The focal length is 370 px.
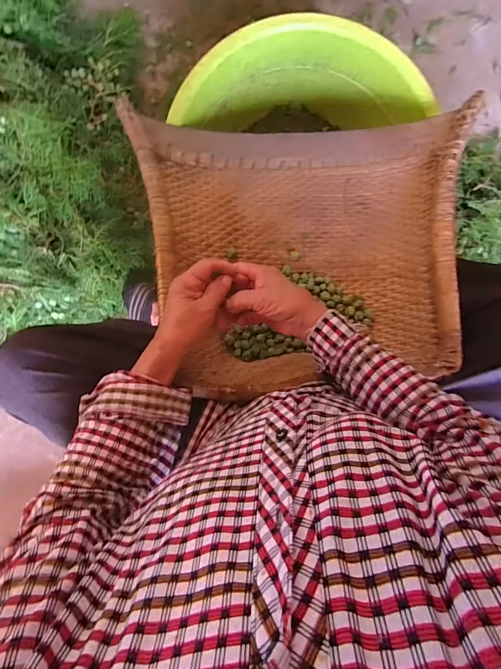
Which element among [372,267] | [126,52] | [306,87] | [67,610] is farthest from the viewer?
[126,52]

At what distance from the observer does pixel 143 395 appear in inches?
15.33

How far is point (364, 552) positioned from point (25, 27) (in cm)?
94.3

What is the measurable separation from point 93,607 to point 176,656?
8.0 cm

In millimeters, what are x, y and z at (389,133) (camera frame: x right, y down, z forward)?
(221, -321, 594)

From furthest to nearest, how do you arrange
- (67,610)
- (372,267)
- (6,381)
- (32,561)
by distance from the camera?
(372,267)
(6,381)
(32,561)
(67,610)

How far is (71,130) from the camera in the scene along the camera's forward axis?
2.269 feet

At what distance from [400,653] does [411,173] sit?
598 mm

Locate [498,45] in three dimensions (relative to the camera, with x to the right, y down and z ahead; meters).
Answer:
(0.540, -0.628, 0.808)

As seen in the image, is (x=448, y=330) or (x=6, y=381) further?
(x=448, y=330)

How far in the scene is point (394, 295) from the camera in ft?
1.885

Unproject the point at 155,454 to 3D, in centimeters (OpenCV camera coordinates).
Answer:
(-10.7, 13.5, 41.8)

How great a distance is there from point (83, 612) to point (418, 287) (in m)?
0.529

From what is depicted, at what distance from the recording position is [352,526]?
0.726ft

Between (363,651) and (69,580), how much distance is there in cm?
19.3

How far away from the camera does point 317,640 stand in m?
0.173

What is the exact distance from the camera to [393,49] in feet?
1.886

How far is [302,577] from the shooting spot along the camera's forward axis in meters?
0.203

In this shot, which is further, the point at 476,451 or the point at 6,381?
the point at 6,381

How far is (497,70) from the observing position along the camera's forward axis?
810 mm

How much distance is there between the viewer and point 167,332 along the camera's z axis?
1.346 ft

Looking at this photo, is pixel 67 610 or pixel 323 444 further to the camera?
pixel 323 444

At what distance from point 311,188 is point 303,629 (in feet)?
1.903
